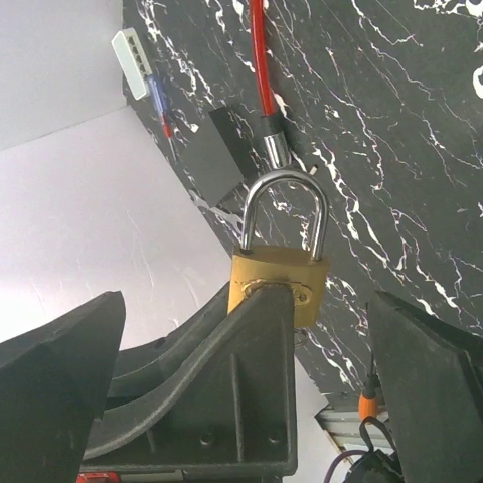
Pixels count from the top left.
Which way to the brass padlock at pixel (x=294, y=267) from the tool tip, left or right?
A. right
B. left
A.
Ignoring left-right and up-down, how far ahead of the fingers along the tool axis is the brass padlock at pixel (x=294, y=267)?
0.014 meters
